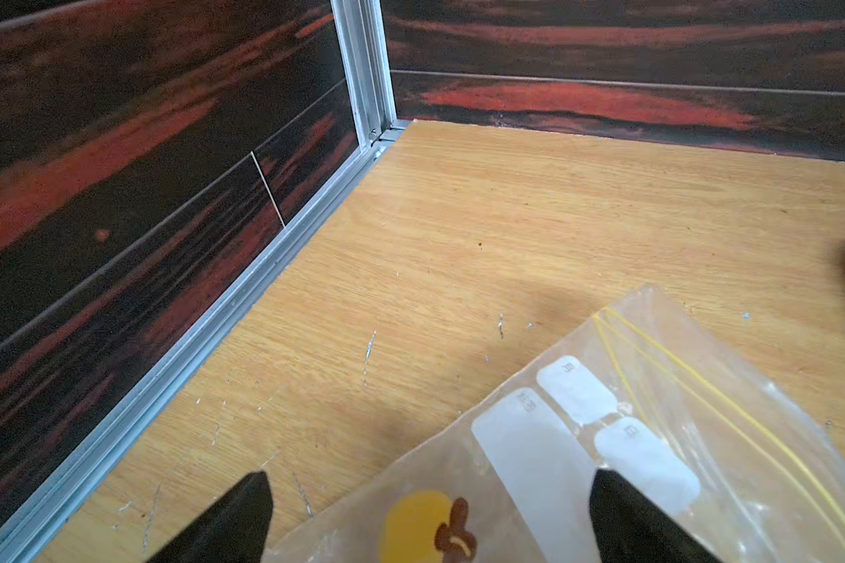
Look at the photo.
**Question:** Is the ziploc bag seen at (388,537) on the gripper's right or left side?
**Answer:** Left.

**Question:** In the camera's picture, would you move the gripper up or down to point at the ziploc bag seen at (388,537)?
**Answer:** Down.

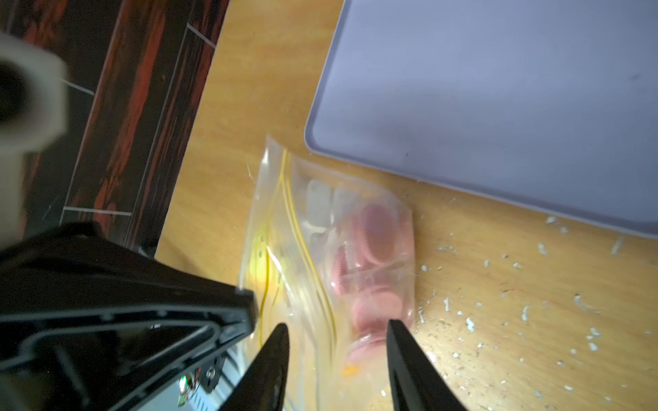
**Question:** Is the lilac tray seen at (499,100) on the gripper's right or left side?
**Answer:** Right.

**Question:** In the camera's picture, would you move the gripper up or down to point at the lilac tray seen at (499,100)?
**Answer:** Up.

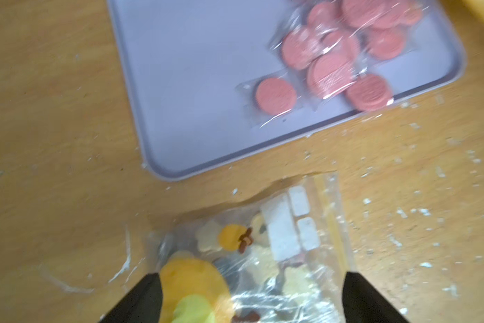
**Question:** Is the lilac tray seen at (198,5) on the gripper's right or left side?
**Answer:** Left.

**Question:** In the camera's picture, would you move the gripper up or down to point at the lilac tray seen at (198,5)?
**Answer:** Up.

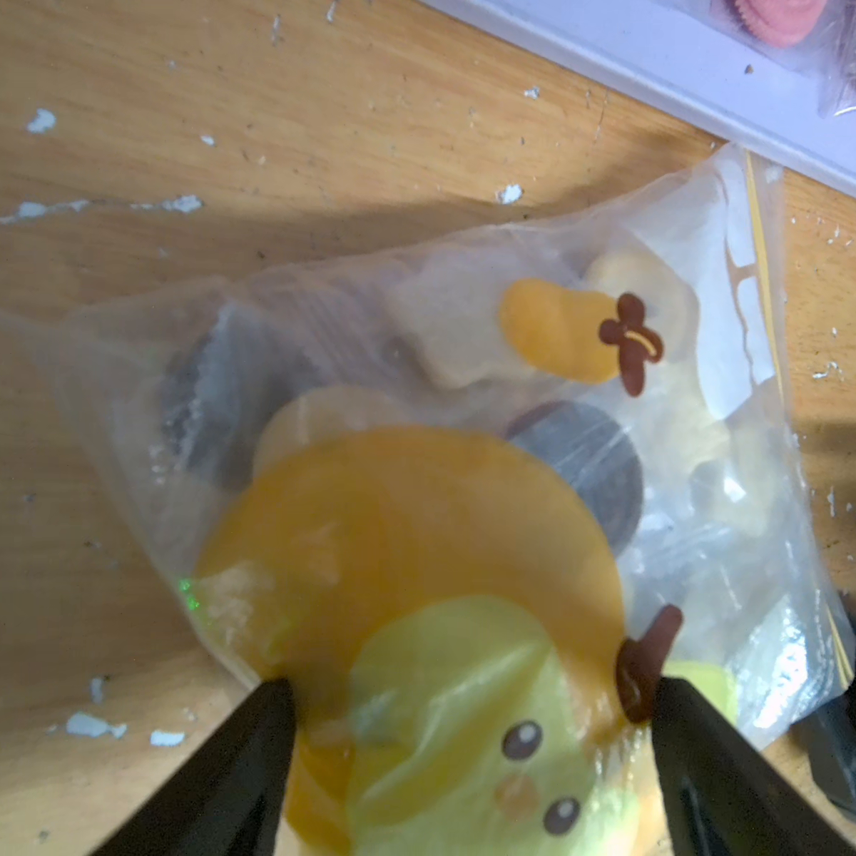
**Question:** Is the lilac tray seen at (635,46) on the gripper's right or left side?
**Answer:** Right.

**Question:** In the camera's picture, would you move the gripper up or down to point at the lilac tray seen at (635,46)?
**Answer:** Up.

